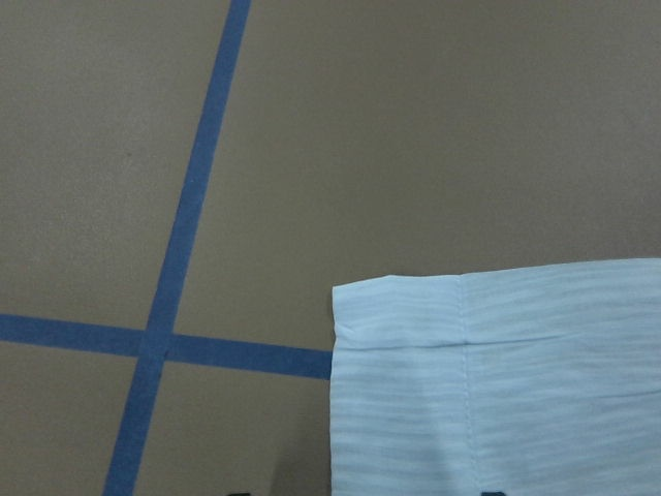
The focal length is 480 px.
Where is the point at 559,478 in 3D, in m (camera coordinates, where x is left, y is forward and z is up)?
(-0.074, 0.155, -0.074)

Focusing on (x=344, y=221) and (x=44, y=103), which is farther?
(x=44, y=103)

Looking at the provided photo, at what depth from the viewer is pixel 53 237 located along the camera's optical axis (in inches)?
7.53

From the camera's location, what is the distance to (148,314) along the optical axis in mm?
179

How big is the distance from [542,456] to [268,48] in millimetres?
204

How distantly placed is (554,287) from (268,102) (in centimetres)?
14.2

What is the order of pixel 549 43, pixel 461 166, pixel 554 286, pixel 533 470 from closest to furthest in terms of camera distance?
1. pixel 533 470
2. pixel 554 286
3. pixel 461 166
4. pixel 549 43

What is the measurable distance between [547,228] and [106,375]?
175mm

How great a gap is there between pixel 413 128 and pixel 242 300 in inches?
4.09

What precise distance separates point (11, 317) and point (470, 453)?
17.2 centimetres

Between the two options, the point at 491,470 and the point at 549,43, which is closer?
the point at 491,470

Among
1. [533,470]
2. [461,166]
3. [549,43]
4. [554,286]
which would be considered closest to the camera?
[533,470]

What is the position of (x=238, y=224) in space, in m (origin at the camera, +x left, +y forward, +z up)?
(0.037, 0.193, 0.010)

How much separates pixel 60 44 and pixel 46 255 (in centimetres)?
11.0

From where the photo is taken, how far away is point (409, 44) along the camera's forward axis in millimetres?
227

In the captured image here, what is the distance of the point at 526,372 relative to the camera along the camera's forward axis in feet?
0.552

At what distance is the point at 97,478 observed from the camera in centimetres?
15.8

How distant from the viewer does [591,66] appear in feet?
0.726

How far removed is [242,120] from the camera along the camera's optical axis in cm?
21.2

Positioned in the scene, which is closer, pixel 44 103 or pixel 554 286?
pixel 554 286

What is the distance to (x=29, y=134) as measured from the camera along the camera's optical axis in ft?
0.688

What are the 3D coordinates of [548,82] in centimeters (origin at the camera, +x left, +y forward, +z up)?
(-9.9, 21.8, 7.7)

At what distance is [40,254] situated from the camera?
188 mm
